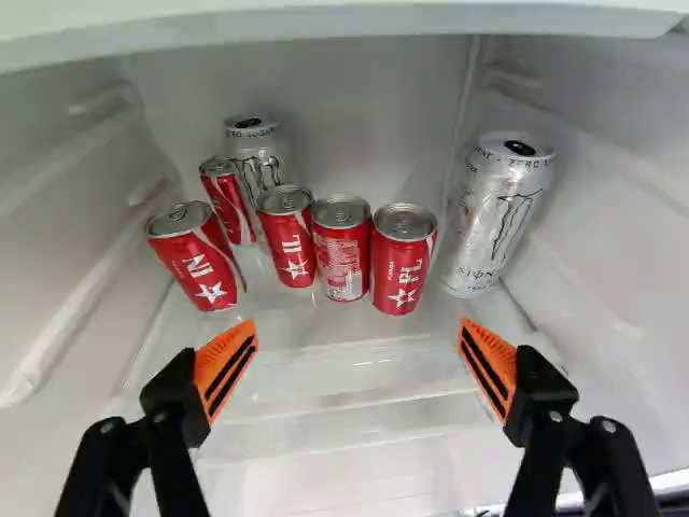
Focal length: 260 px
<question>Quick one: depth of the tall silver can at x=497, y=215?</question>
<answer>It's 0.208 m away.</answer>
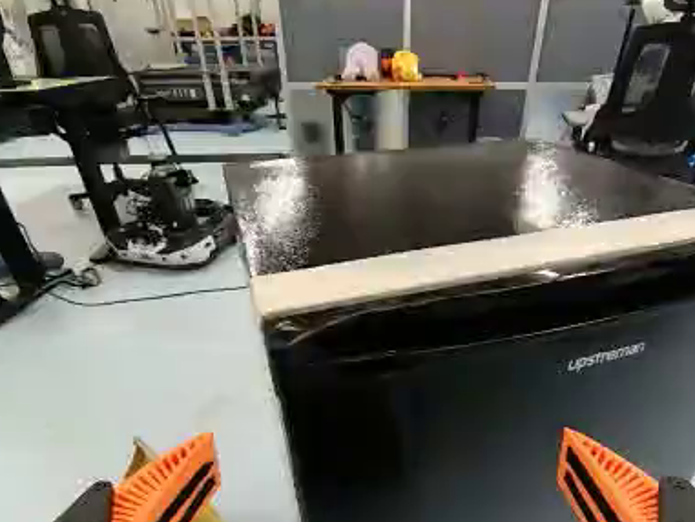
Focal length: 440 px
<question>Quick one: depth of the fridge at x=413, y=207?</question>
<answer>It's 0.392 m away.</answer>
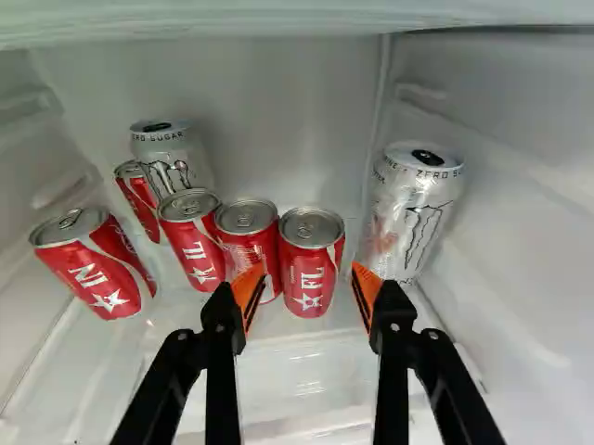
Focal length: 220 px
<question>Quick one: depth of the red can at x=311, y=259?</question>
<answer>It's 0.170 m away.</answer>
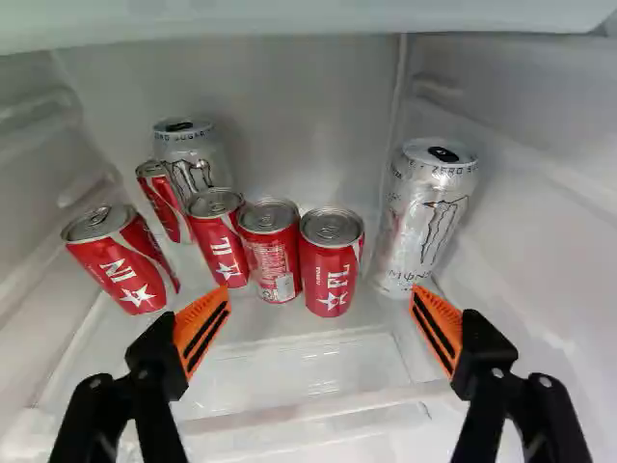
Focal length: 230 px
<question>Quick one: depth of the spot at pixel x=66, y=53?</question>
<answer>It's 0.220 m away.</answer>
